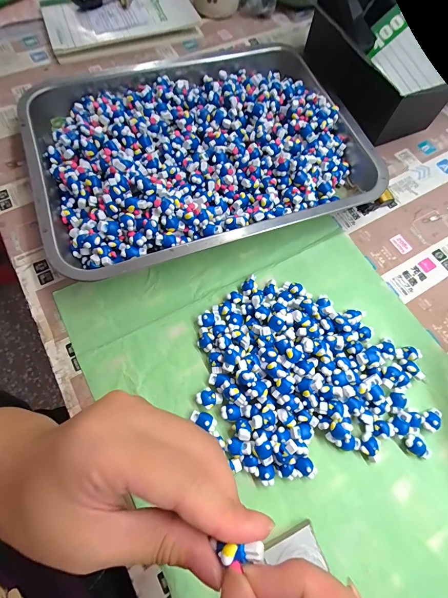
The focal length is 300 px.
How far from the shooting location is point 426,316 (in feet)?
0.990

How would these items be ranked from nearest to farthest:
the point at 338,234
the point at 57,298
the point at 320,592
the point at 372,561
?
1. the point at 320,592
2. the point at 372,561
3. the point at 57,298
4. the point at 338,234

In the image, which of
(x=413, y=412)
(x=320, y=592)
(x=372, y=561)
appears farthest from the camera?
(x=413, y=412)

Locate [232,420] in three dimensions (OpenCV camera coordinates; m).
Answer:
(0.007, 0.100, 0.246)

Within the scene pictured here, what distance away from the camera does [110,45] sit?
0.392 metres

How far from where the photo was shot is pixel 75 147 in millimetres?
302

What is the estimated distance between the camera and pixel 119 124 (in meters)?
0.296

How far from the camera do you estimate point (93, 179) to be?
0.922 feet

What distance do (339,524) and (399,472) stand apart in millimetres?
65

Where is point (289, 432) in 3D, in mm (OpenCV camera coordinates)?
(53, 108, 241)

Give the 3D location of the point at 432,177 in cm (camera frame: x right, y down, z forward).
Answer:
(26.1, -15.3, 37.3)

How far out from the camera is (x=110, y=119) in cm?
30.1

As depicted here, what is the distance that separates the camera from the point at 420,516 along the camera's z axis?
0.770ft

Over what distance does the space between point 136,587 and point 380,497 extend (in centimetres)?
19.3

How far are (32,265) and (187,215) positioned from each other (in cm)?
16.6

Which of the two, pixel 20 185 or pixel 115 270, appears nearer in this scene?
pixel 115 270

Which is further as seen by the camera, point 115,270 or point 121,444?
point 115,270

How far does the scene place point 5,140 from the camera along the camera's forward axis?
0.346 m

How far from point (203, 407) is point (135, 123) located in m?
0.286

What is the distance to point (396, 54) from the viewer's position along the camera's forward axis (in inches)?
14.95

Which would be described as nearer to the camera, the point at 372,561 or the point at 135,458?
the point at 135,458

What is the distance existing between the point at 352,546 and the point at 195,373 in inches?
6.92

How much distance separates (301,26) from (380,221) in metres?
0.332
